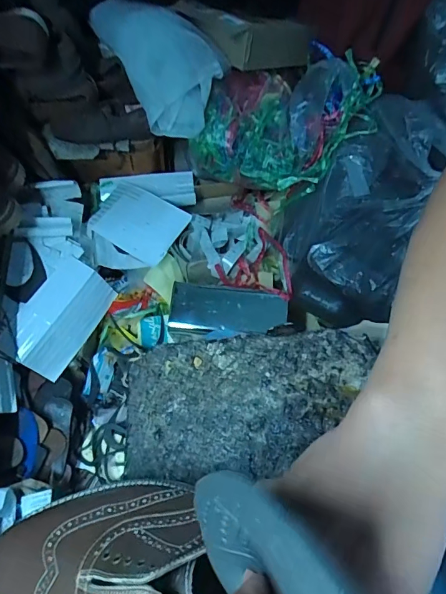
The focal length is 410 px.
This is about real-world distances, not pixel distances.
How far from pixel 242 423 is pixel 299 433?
0.171ft

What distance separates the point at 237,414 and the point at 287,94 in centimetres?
70.7

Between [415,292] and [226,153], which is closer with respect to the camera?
[415,292]

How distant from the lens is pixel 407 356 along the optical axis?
0.21 m

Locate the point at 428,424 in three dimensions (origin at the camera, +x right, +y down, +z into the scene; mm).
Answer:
(96, 59, 189)

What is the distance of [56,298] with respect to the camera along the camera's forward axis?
2.538ft

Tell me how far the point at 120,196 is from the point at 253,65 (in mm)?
374

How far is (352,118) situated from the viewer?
2.509 ft

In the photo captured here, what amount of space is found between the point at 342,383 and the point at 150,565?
0.701 ft

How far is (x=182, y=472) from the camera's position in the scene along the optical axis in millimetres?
370

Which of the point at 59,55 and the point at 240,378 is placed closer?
the point at 240,378

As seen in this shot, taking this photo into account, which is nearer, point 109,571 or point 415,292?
point 415,292

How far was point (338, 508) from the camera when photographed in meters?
0.20

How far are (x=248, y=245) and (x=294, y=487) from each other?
0.68 m

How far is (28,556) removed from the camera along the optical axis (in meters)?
0.31

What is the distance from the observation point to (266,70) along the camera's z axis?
0.79m

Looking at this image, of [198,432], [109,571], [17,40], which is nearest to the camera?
[109,571]

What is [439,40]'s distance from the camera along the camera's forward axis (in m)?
0.78

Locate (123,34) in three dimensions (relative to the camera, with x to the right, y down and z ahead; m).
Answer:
(-0.168, -0.444, 0.717)

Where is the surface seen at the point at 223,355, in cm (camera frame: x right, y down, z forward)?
(0.0, 5.8, 40.1)

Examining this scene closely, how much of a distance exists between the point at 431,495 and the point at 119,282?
0.80m

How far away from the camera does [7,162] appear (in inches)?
29.06

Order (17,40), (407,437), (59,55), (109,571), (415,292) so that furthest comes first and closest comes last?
1. (59,55)
2. (17,40)
3. (109,571)
4. (415,292)
5. (407,437)
